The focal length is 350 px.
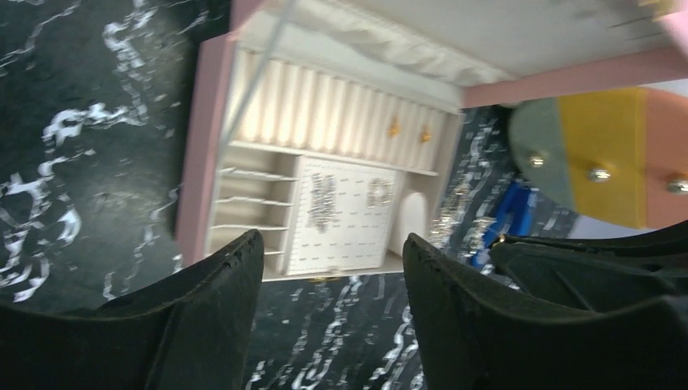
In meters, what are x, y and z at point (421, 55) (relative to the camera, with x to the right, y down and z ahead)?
(0.060, -0.102, 0.251)

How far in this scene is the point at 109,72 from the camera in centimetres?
25.0

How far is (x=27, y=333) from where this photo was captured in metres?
0.04

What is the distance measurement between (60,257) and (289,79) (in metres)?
0.22

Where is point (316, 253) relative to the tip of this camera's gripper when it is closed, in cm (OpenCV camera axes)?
(-1.5, 2.9, 14.7)

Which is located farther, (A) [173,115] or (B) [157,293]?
(A) [173,115]

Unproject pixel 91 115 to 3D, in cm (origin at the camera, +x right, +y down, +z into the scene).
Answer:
(-17.9, -6.0, 25.1)

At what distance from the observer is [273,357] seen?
0.41 m

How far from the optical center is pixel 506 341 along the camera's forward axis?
0.06 meters

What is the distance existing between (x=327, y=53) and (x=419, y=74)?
8.5 cm

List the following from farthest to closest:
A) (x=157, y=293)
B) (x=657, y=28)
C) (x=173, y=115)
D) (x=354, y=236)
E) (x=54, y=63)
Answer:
(x=354, y=236) → (x=173, y=115) → (x=54, y=63) → (x=657, y=28) → (x=157, y=293)

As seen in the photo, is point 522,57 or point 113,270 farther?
point 113,270

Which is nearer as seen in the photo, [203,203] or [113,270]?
[203,203]

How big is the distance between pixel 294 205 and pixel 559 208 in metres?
0.63

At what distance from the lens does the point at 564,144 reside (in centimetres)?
43.2

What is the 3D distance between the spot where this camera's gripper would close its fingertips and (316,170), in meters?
0.14

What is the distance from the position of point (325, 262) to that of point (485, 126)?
0.33 m

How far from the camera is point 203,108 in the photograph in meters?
0.25

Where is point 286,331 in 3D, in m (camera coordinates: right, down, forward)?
(-0.059, 0.154, 0.408)

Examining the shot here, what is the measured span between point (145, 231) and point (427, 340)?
10.46 inches

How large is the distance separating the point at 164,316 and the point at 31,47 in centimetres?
25.9

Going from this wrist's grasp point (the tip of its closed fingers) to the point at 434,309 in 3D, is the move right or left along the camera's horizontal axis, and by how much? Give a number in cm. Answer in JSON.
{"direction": "right", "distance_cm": 3.1}

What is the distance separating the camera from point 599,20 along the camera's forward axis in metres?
0.18

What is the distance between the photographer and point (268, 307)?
384 mm

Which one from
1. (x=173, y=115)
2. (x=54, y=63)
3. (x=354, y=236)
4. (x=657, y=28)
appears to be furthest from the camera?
(x=354, y=236)

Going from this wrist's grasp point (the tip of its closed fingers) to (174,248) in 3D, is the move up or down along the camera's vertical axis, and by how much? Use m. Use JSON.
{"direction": "down", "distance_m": 0.027}

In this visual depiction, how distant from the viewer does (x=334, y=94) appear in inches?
10.84
